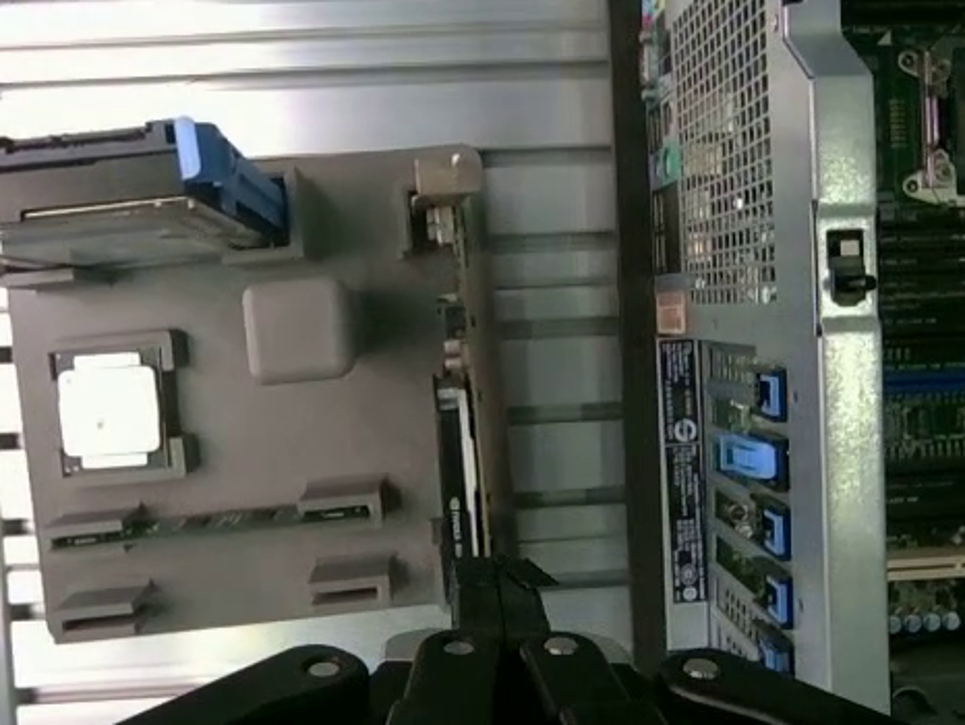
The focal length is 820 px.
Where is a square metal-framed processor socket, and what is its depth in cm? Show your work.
Position in the image: (117, 400)
Edge pixels: (116, 335), (129, 482)
Size in pixels = sqrt((129 - 116)^2 + (482 - 335)^2) = 148 px
Real size: about 6.4 cm
Depth = focal length * real size / size in pixels = 820 * 6.4 / 148 = 35.5 cm
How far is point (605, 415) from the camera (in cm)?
38.4
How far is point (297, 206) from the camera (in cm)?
33.1
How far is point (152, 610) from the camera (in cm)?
36.8
